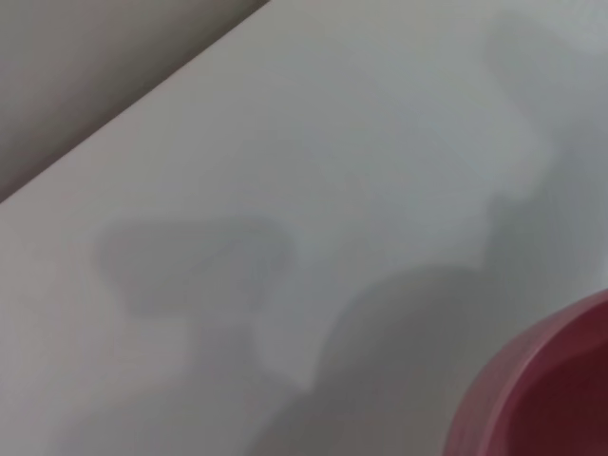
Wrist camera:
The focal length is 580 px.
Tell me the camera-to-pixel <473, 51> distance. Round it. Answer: 37cm
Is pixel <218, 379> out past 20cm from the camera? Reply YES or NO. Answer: YES
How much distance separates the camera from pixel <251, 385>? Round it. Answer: 28cm
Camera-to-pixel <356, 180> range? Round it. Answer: 33cm
